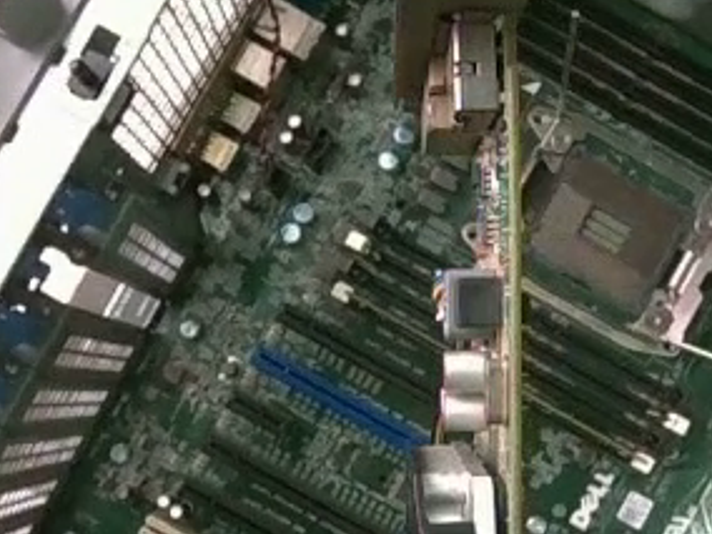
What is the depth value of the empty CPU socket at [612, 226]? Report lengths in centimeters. around 41.3 cm
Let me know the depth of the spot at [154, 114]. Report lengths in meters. around 0.357 m
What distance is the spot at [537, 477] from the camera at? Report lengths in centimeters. around 40.2 cm
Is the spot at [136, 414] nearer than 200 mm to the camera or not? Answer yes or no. no
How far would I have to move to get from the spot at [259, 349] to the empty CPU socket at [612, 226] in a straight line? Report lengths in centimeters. around 15.6 cm
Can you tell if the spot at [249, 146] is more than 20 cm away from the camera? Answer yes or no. yes
